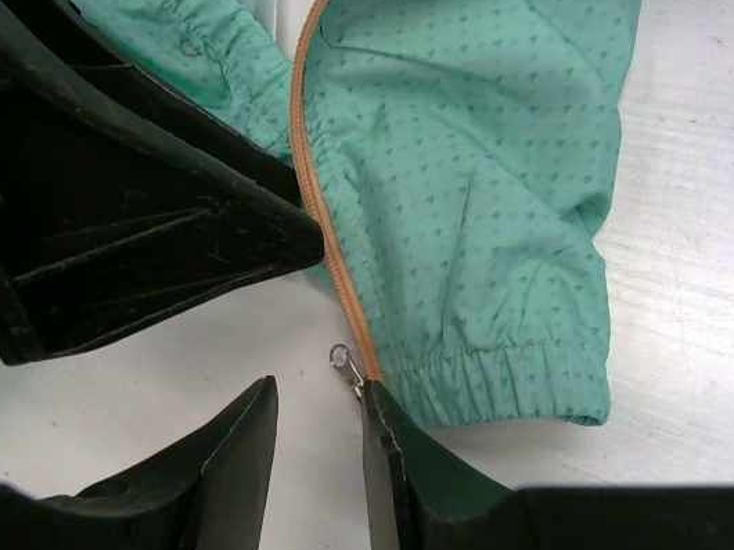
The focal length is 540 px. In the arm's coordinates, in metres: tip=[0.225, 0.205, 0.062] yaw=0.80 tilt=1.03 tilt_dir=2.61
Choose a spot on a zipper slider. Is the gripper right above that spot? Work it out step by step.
Zipper slider: at (342, 359)
Spot straight below the gripper: (373, 393)
Gap right in the image ≈ -0.012 m
Gap up in the image ≈ 0.012 m
Image right, in the arm's axes = (cos(yaw), sin(yaw)) = (cos(0.80), sin(0.80)) = (0.697, 0.717)
Image up, in the arm's axes = (-sin(yaw), cos(yaw)) = (-0.717, 0.697)
Move = gap right * image right + gap up * image up = -0.012 * (0.697, 0.717) + 0.012 * (-0.717, 0.697) = (-0.017, 0.000) m
New position = tip + move = (0.225, 0.205) + (-0.017, 0.000) = (0.208, 0.205) m
Length of the move = sqrt((-0.017)^2 + 0.000^2) = 0.017 m
Lined up (within 0.02 m)? 0.017 < 0.02, so yes
